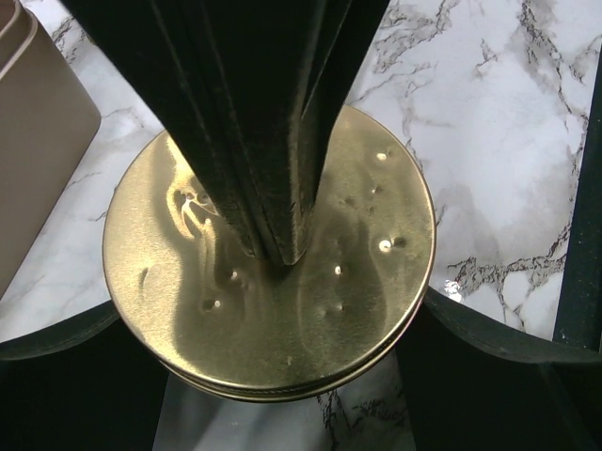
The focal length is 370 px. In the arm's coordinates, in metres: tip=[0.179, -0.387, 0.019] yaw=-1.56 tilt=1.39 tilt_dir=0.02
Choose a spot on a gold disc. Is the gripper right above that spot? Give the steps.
Gold disc: pixel (247, 329)
Where the gripper would land: (288, 281)
Offset right in the picture: about -0.004 m
Offset up in the picture: about -0.037 m
Picture right, in the arm's axes = (cos(yaw), sin(yaw)) = (cos(-1.56), sin(-1.56)) = (0.011, -1.000)
Picture up, in the arm's axes = (-sin(yaw), cos(yaw)) = (1.000, 0.011)
Move = offset right * picture right + offset up * picture up = -0.004 * (0.011, -1.000) + (-0.037) * (1.000, 0.011) = (-0.037, 0.004) m
Goal = tip + move = (0.179, -0.387) + (-0.037, 0.004) = (0.142, -0.383) m
Length of the move = sqrt((-0.037)^2 + 0.004^2) = 0.037 m
Lined up (within 0.02 m)? 0.037 >= 0.02, so no
